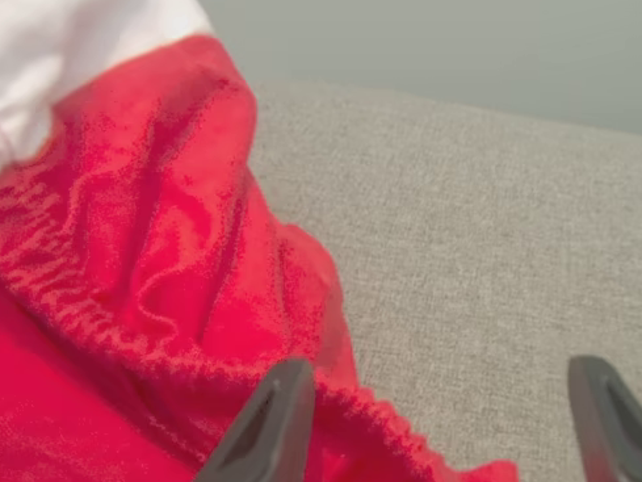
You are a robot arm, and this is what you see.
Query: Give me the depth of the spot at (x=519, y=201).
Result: around 23.9 centimeters
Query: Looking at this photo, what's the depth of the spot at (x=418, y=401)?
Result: around 17.1 centimeters
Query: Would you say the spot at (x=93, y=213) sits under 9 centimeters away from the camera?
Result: no
